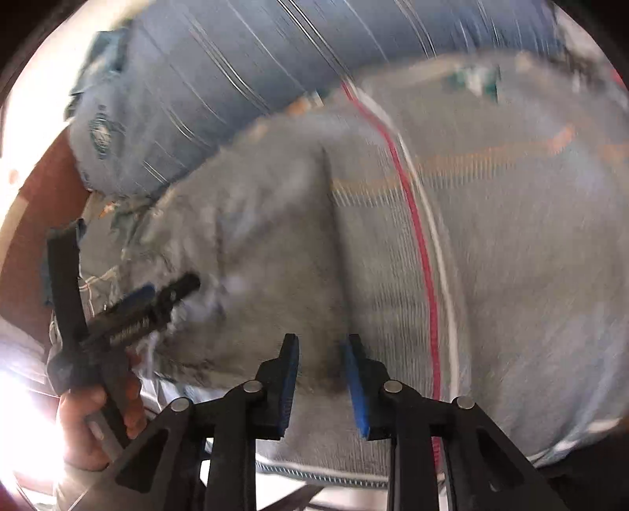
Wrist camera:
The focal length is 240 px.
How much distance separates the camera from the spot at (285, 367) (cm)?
9.3cm
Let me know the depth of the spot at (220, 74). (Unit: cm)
28.3cm
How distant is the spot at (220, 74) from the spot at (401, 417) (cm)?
47.6cm
